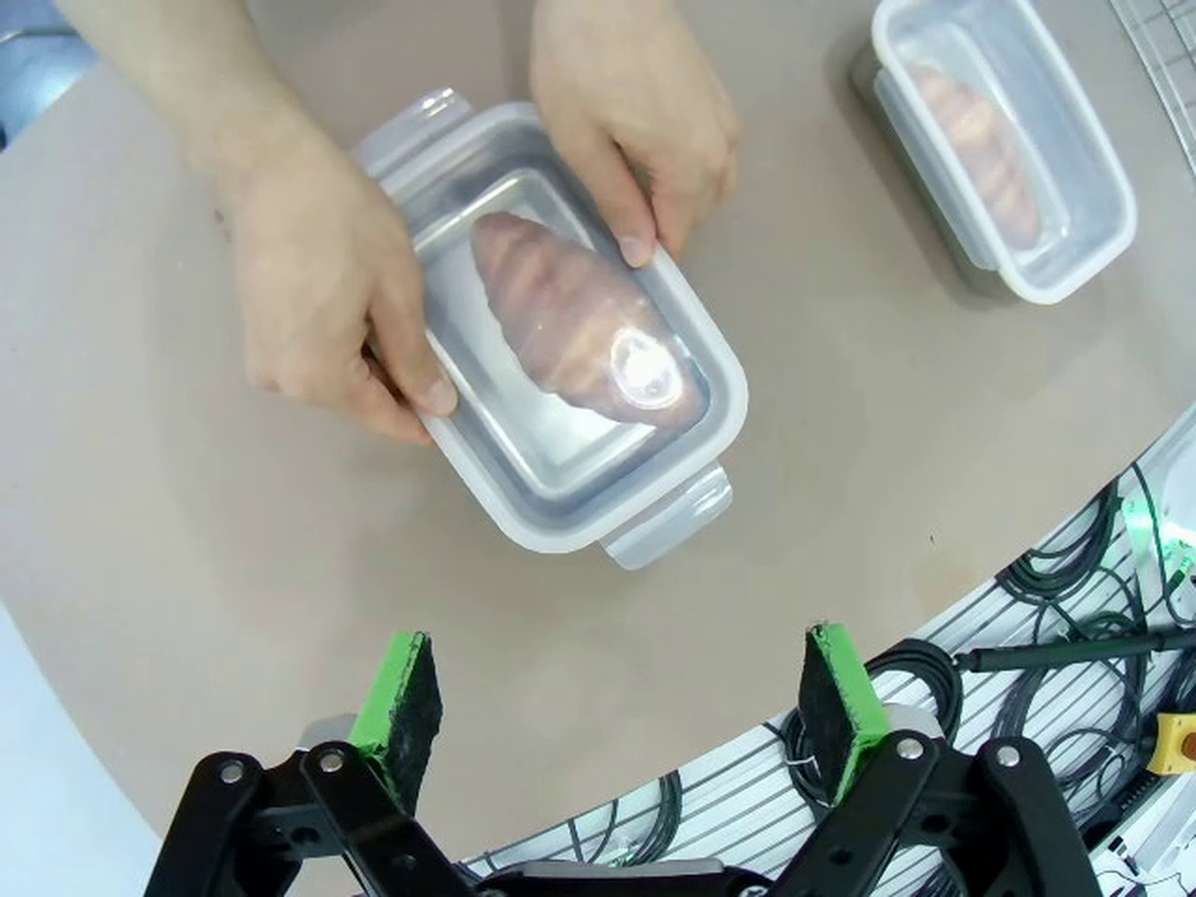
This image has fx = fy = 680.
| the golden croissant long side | 5.3 in |
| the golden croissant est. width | 2.7 in |
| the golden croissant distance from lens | 12.3 in |
